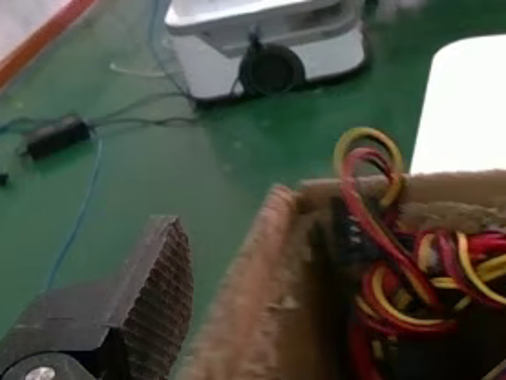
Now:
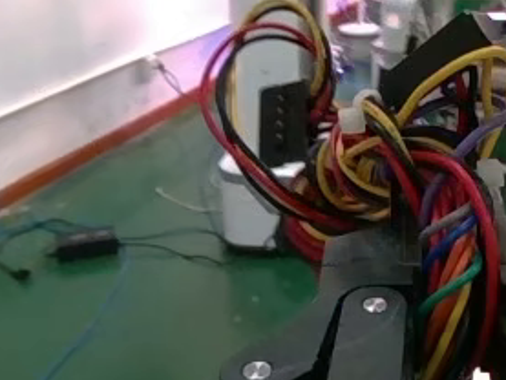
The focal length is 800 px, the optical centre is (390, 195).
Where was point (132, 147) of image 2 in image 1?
[74, 31]
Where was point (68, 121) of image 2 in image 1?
out of view
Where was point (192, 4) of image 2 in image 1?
out of view
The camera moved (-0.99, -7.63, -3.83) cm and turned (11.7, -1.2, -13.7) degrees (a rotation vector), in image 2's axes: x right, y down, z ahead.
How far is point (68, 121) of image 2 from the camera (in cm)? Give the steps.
Match in image 1: out of view, so can't triangulate
Depth by eye ≈ 336.0 cm
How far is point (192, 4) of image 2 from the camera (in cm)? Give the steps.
Match in image 1: out of view, so can't triangulate
Depth by eye ≈ 425.7 cm
